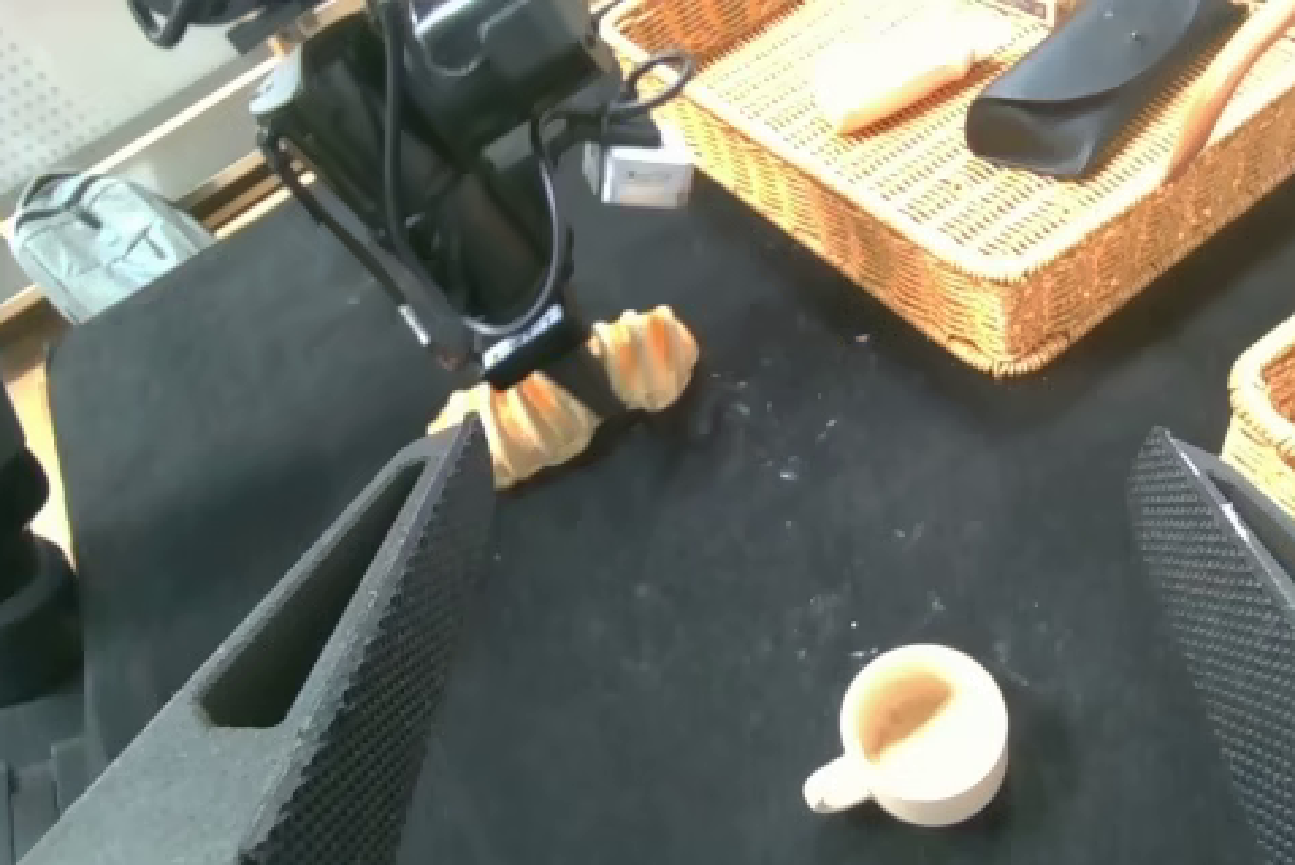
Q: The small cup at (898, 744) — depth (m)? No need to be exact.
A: 0.33 metres.
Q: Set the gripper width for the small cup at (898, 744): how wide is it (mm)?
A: 56 millimetres.
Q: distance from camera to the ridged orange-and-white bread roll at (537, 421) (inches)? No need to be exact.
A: 17 inches.
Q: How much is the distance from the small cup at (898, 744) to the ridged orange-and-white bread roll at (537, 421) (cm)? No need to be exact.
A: 24 centimetres.
